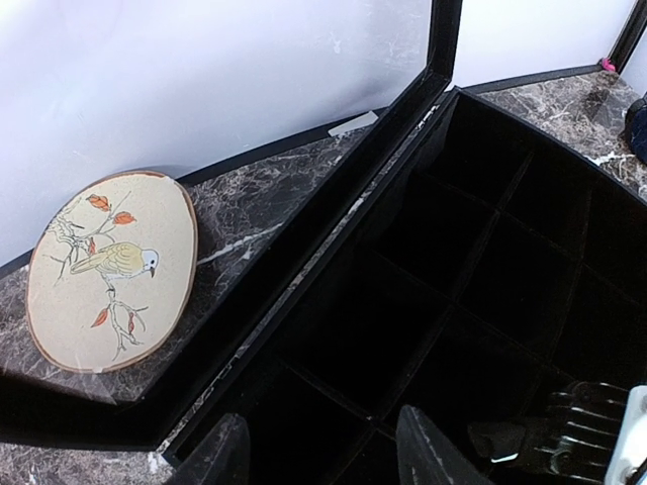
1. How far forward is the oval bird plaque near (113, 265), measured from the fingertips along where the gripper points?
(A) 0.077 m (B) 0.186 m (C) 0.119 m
(B) 0.186 m
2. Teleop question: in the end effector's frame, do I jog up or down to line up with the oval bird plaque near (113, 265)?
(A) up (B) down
(B) down
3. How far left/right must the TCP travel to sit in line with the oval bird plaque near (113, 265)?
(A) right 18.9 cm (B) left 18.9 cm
(B) left 18.9 cm
